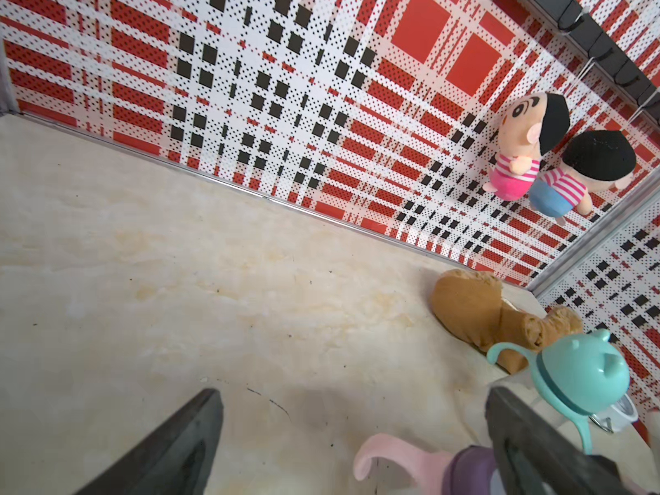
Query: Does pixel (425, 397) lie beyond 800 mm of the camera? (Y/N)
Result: N
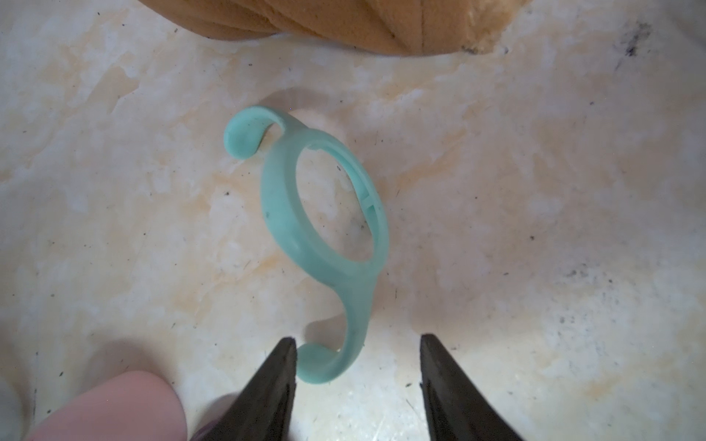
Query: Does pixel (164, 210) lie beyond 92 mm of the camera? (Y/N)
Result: Y
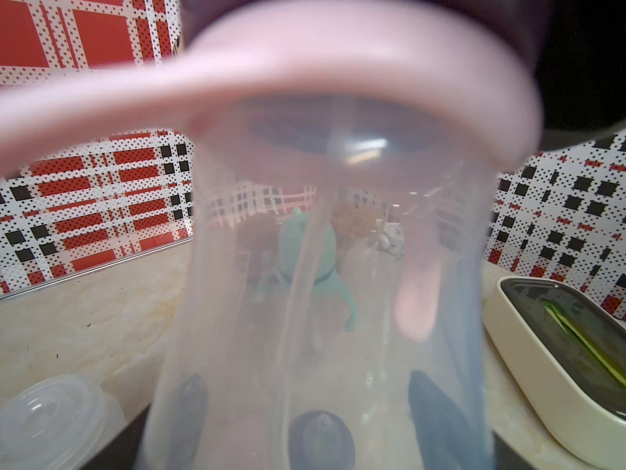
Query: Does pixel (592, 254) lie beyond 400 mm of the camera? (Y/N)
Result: Y
